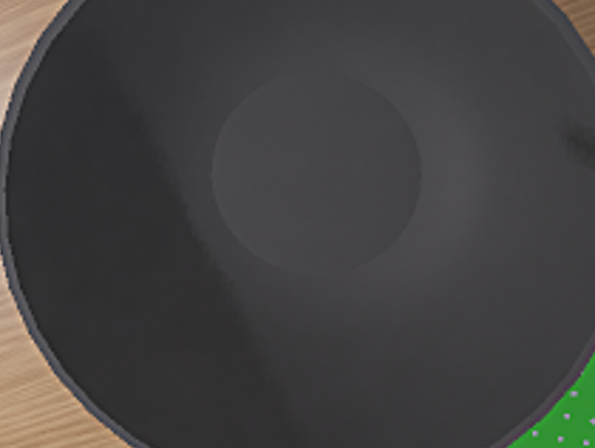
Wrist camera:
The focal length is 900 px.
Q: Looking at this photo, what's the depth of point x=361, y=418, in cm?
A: 26.7 cm.
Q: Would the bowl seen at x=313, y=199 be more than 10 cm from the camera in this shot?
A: Yes.
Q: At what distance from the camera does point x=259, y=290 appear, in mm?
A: 285 mm.
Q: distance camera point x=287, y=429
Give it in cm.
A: 26.7 cm.
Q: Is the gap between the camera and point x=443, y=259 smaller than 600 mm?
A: Yes.
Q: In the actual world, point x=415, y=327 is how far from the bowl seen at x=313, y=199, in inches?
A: 2.0 in.
